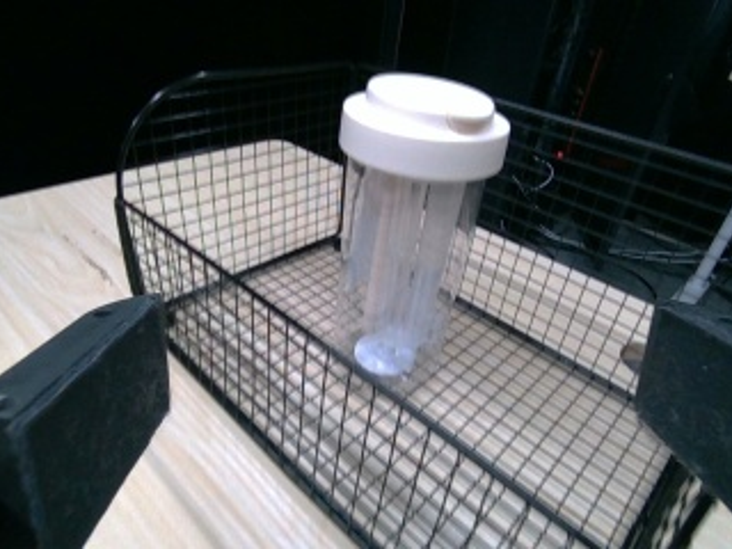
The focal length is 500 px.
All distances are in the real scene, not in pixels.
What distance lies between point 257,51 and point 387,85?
1121mm

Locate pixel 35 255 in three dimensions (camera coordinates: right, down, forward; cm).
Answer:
(-28.4, -1.7, 41.7)

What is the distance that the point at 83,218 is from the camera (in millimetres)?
476

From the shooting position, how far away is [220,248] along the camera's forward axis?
45.6cm

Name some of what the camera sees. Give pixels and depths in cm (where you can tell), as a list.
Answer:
- white lid (422, 133): 22.3 cm
- black wire basket (211, 298)

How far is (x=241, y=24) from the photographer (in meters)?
1.170

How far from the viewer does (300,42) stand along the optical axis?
1.313 meters

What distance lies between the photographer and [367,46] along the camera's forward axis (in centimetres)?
148.6

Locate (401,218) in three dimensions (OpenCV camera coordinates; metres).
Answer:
(0.018, -0.028, 0.250)

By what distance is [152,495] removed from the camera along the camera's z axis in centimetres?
25.0

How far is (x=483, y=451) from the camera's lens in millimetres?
293

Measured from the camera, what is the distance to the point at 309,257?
0.455 meters

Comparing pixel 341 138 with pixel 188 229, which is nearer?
pixel 341 138

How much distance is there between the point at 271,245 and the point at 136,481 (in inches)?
10.15

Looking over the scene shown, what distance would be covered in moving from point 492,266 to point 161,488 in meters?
0.336

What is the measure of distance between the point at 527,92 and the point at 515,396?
141.0cm

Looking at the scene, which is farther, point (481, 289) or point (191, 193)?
point (191, 193)

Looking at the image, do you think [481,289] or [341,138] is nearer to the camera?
[341,138]
